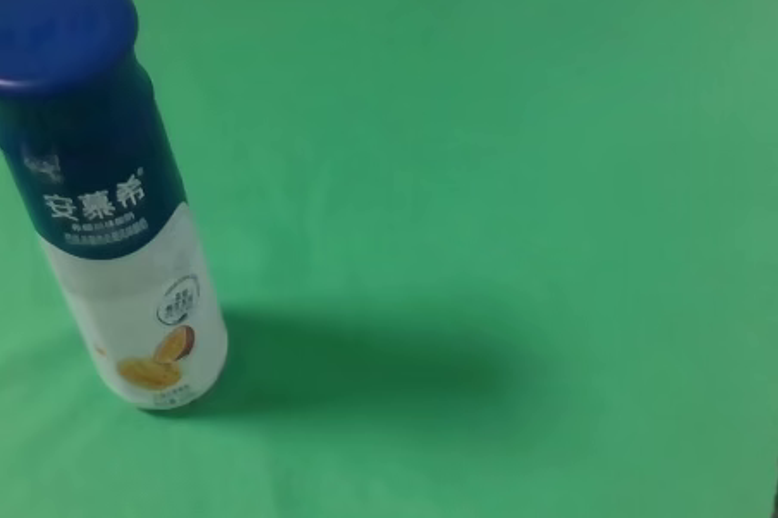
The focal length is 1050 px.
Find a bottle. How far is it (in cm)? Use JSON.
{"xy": [42, 42], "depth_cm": 27.2}
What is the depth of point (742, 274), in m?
0.438
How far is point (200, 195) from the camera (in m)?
0.480
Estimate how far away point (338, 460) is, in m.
0.391
